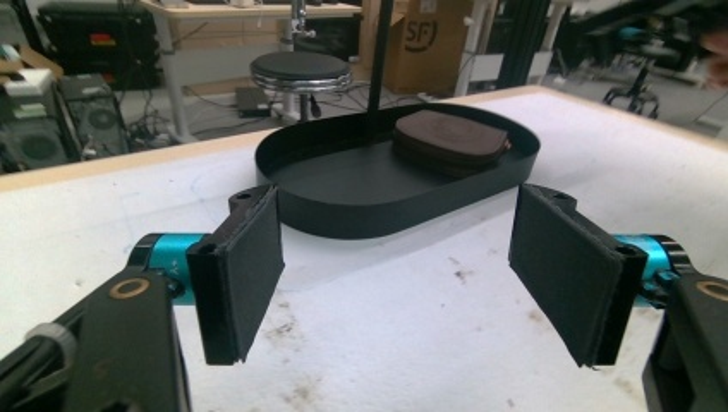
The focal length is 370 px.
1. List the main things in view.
In view are a black tray, a brown case, a white-topped table, a round stool, a cardboard box, some cables on the floor and the two gripper jaws.
2. depth check: the spot at pixel <174, 266> beyond the black oval tray at <361, 182>? True or false?
False.
3. The brown leather pouch at <450, 141> to the black oval tray at <361, 182>, how far? Answer in a sentence.
The distance is about 9.8 cm.
4. How far does the camera sit from the spot at pixel <95, 174>? Answer in a sentence.
The camera is 31.8 cm from the spot at pixel <95, 174>.
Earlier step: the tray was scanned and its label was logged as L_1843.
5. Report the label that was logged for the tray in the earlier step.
The label logged for the tray was L_1843.
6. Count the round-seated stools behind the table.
There is one round-seated stool behind the table.
7. Range to the brown leather pouch at <450, 141>? Tell me briefly.
Maybe 36.0 cm.
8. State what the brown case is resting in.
The brown case is resting in the black oval tray.
